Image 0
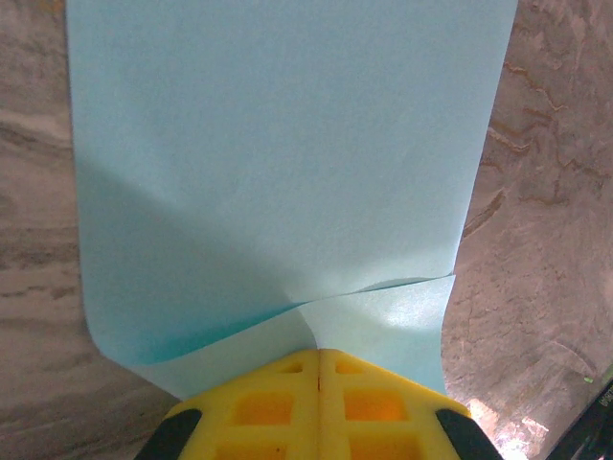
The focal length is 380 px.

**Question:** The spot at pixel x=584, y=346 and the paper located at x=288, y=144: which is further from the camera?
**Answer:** The spot at pixel x=584, y=346

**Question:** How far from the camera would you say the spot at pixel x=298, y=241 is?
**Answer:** 0.081 meters

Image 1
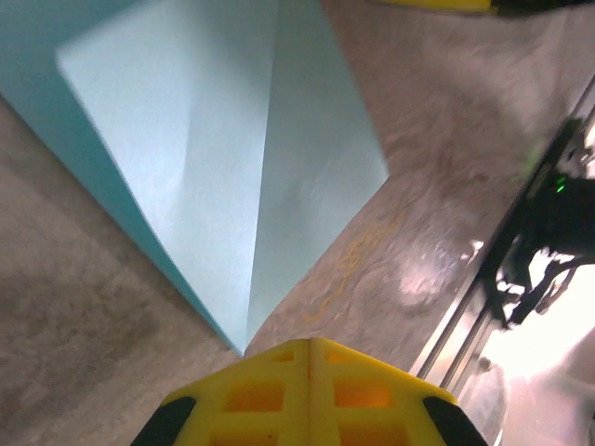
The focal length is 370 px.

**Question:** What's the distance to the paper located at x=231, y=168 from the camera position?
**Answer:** 0.114 meters

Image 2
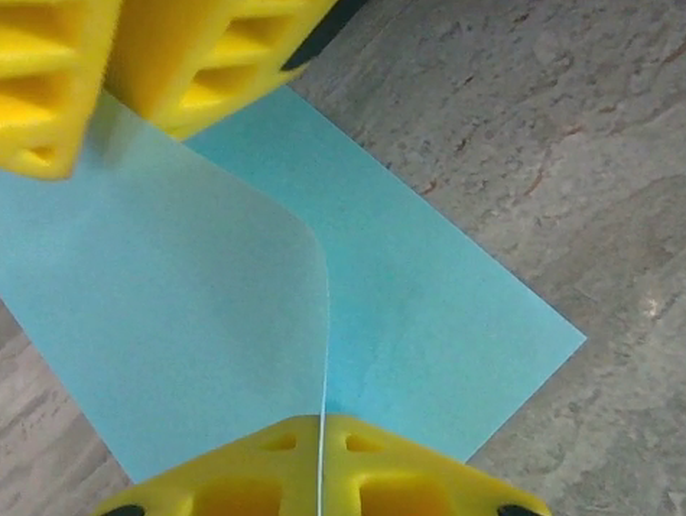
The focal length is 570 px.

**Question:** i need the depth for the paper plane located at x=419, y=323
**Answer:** 0.120 meters

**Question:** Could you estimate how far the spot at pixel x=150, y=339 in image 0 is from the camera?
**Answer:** 0.067 meters

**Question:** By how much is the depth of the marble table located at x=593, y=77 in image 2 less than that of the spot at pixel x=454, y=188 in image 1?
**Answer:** 0.092 meters

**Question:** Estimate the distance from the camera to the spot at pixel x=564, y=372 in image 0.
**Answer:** 0.230 meters

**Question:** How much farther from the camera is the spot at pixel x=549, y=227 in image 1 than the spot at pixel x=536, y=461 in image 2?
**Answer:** 0.159 meters

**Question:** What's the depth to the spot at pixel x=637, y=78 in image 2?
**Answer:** 0.110 meters

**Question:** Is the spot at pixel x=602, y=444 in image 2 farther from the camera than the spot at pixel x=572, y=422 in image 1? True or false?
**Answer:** False

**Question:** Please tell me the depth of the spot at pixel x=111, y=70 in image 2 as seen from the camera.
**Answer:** 0.090 meters

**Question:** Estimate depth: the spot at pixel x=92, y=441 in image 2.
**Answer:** 0.148 meters

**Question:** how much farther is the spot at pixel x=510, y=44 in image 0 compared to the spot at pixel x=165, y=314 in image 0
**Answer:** 0.041 meters

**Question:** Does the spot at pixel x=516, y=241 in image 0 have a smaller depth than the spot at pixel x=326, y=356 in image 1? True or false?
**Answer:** False

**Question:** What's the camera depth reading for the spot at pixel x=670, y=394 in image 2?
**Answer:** 0.104 meters

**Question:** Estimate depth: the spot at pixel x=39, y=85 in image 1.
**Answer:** 0.080 meters

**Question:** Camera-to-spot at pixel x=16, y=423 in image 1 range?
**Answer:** 0.085 meters

